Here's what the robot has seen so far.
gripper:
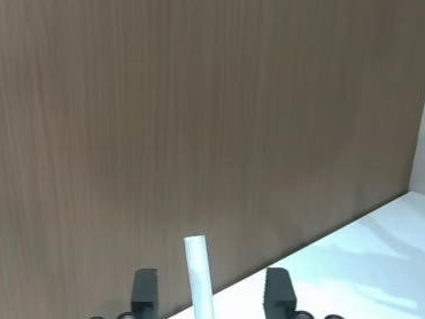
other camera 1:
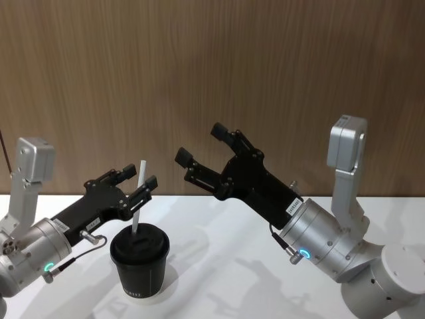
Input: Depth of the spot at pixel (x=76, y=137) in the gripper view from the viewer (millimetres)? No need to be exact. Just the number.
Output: 333
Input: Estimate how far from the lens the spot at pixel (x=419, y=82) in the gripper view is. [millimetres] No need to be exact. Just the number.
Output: 748
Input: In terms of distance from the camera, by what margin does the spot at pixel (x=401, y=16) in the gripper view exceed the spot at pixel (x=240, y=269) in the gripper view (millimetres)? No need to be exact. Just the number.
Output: 127
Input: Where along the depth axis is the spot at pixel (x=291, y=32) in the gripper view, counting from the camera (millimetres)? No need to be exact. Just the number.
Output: 484
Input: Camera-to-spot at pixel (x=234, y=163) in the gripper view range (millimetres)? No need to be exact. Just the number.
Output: 468
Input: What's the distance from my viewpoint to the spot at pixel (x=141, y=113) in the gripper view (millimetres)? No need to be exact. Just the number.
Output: 371
